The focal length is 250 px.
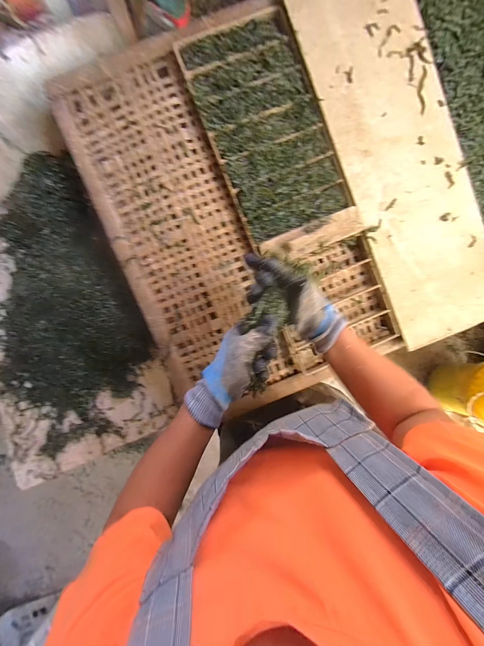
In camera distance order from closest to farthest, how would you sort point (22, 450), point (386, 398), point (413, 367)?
point (386, 398) < point (22, 450) < point (413, 367)

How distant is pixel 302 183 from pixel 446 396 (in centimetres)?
123.5

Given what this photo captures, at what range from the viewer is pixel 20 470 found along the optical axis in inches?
23.34

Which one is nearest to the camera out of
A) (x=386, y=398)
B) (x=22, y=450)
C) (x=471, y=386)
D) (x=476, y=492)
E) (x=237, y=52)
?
(x=476, y=492)

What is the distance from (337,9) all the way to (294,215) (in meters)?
0.388

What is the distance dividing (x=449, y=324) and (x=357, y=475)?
52.3 cm

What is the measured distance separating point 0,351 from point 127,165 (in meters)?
0.581

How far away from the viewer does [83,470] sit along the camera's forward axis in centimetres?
125.8

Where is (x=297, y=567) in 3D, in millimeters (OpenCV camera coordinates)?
(37, 165, 167)

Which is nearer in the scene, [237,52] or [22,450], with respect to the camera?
[237,52]

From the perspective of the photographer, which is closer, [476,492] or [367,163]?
[476,492]

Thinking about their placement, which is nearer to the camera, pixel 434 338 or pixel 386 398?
pixel 386 398

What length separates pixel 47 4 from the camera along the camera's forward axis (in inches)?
20.42

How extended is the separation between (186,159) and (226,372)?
46.1cm

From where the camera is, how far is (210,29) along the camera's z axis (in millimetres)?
487

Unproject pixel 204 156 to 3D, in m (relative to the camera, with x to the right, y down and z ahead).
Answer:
(-0.079, -0.349, 0.519)

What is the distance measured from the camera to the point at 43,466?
601mm

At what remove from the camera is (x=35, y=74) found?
529 millimetres

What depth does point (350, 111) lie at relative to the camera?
0.499 metres

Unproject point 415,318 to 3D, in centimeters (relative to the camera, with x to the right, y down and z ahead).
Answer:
(38.2, -1.0, 54.3)

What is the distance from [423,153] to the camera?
1.657ft

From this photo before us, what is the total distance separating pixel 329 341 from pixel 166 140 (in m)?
0.516

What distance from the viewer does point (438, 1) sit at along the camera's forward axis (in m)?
0.480
